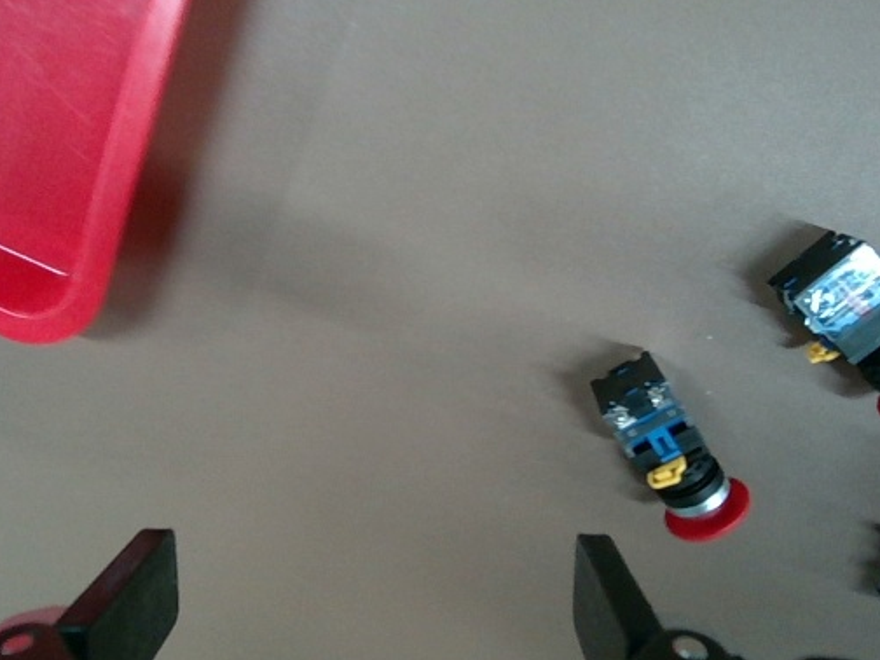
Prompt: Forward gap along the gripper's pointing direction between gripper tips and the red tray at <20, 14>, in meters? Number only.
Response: 0.127

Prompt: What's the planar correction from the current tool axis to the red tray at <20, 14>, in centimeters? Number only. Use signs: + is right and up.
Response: [-15.4, 17.7]

